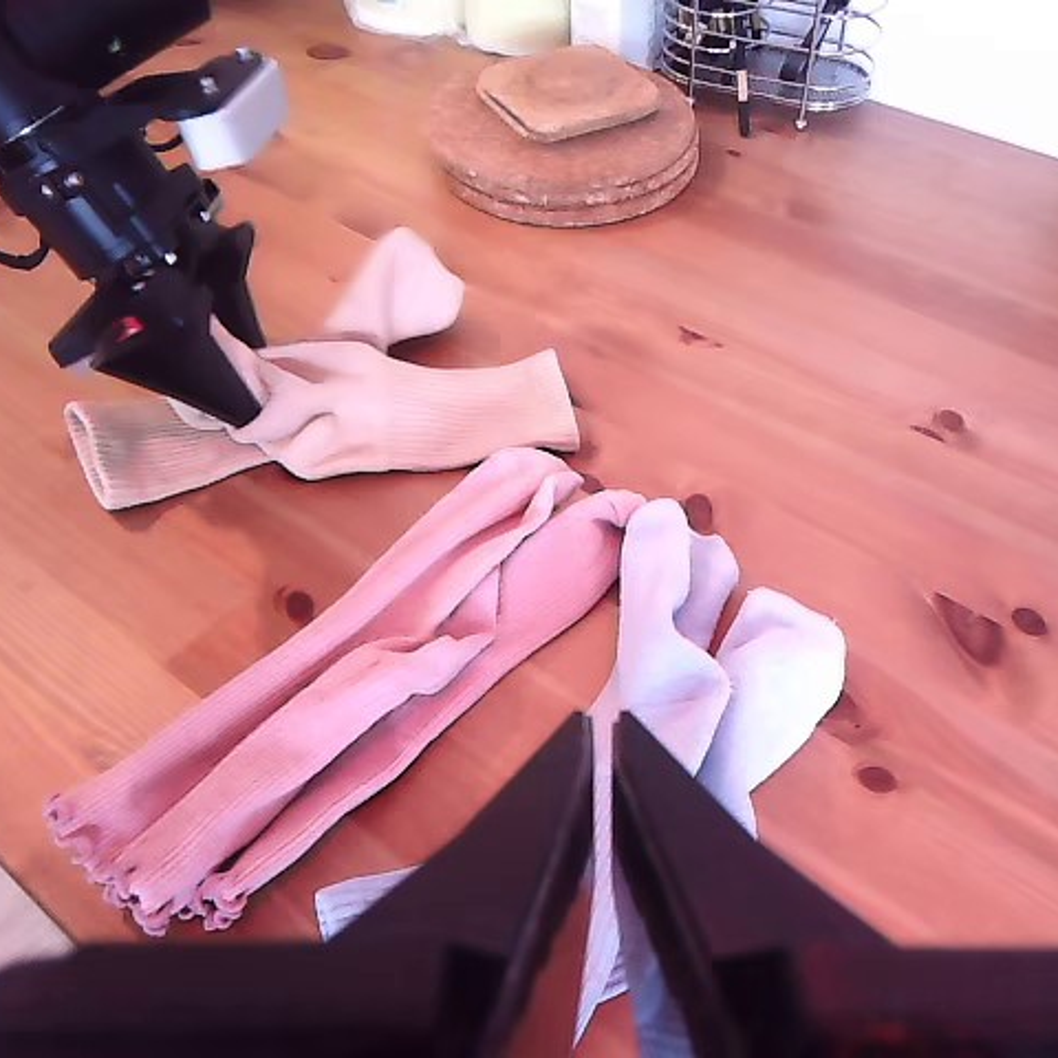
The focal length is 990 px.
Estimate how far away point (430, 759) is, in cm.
38.0
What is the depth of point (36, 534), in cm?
45.4
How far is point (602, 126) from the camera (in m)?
0.644
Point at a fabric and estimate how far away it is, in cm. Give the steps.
Pixel: (258, 770)
Endpoints: (104, 890), (613, 492)
Size in the image = sqrt((613 - 104)^2 + (890 - 492)^2) = 646 px
Physical size: about 24.0 cm
Depth = focal length * physical size / size in the image = 990 * 24.0 / 646 = 36.8 cm
